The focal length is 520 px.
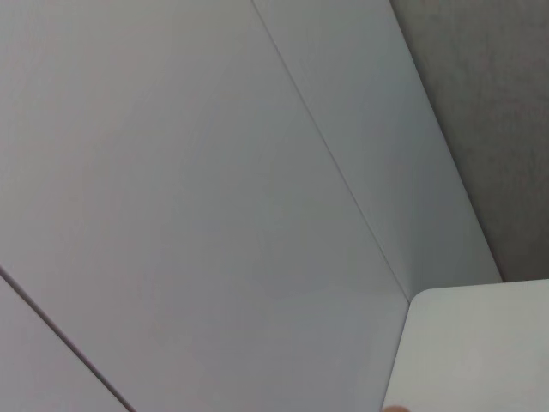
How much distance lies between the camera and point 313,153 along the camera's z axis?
60.4 cm

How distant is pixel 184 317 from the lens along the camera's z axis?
41.5cm

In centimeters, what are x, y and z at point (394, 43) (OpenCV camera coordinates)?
(20.2, -26.6, 84.8)

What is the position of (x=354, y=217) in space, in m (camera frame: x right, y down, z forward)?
(0.109, 0.012, 0.661)

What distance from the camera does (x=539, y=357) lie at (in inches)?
23.01

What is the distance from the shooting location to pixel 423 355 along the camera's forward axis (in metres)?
0.665

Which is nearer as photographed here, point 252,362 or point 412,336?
point 252,362

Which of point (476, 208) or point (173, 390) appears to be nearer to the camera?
point (173, 390)

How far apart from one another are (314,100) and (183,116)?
224mm

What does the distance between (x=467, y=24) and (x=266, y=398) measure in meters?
0.673

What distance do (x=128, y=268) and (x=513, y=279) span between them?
40.26 inches

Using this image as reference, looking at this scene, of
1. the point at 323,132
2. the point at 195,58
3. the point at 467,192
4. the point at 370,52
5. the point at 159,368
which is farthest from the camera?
the point at 467,192

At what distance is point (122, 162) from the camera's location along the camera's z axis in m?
0.389

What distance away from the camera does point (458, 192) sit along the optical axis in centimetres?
99.5

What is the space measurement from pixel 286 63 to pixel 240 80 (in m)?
0.092

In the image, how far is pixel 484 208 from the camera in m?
1.058

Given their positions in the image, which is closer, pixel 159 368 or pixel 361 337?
pixel 159 368

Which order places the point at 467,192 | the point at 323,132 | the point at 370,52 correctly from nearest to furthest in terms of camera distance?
the point at 323,132
the point at 370,52
the point at 467,192

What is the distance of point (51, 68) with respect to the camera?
35.2cm

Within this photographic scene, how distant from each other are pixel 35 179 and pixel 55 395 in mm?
135

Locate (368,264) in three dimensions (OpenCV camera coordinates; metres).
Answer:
(0.128, 0.073, 0.672)

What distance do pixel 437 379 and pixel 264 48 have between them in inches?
16.96

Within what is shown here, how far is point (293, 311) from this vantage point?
0.531m
